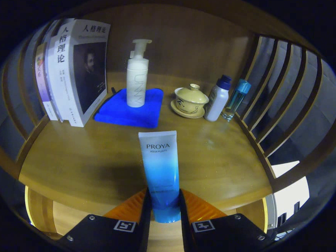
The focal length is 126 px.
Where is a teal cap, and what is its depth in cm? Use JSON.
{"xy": [243, 86], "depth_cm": 23.5}
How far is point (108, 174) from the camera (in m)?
0.167
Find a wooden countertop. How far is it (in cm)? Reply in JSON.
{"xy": [76, 163], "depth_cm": 16.7}
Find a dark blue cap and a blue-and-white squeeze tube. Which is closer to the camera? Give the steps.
Dark blue cap: at (224, 82), depth ≈ 21.9 cm
Blue-and-white squeeze tube: at (160, 167), depth ≈ 11.9 cm
Comparison: 11.9 < 21.9
Closer to the camera: blue-and-white squeeze tube
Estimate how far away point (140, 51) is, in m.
0.177
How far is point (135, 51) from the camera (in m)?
0.179
